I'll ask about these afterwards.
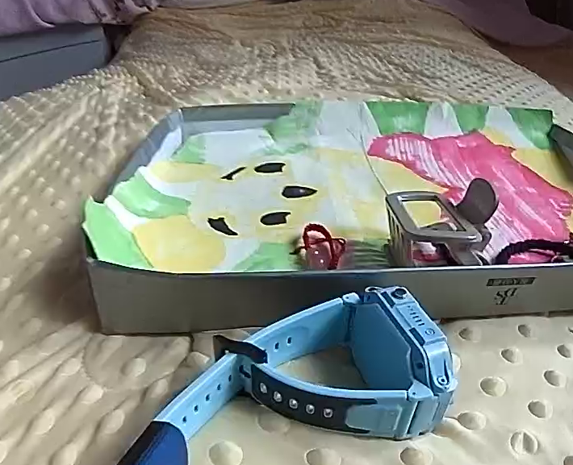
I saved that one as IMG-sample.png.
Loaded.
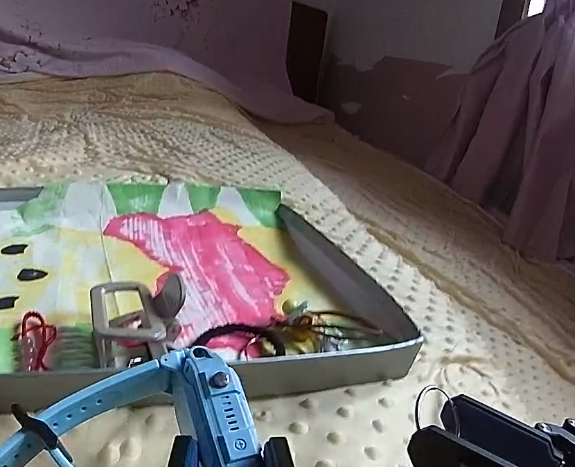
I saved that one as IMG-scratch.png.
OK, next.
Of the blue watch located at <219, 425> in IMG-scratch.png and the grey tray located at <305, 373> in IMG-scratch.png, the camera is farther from the grey tray.
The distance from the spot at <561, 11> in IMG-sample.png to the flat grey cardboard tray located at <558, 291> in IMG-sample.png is 1.801 metres.
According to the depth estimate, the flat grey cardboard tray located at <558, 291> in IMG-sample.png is 0.205 metres from the camera.
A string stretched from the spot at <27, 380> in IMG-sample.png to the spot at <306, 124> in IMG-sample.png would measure 0.302 metres.
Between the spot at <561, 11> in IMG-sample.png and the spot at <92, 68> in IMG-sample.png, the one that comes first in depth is the spot at <92, 68> in IMG-sample.png.
